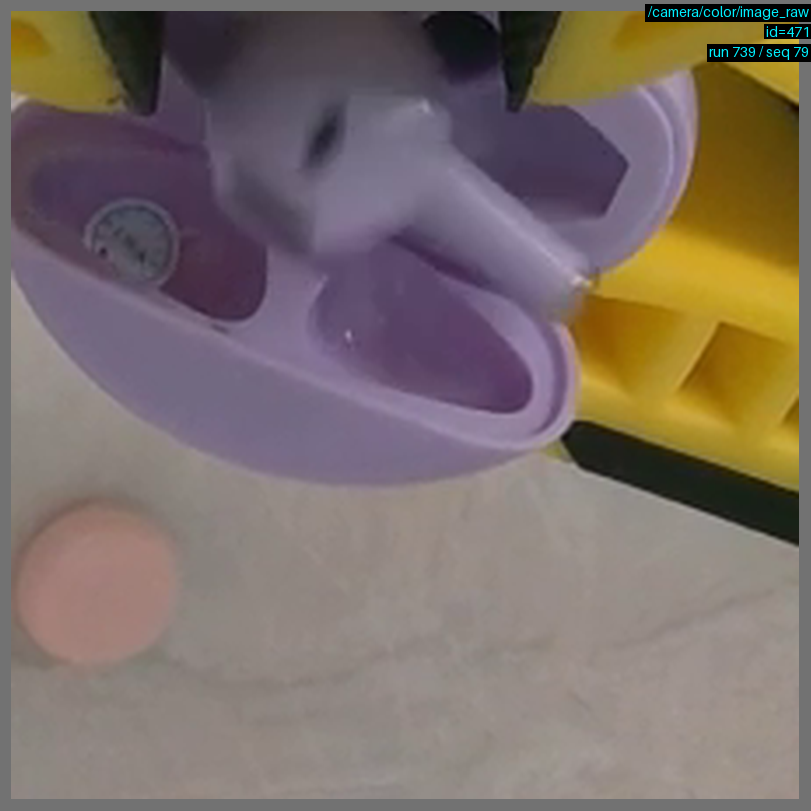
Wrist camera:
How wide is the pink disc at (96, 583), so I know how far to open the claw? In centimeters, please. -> roughly 5.0 centimetres
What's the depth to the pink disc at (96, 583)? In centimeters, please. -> The depth is 39.6 centimetres.
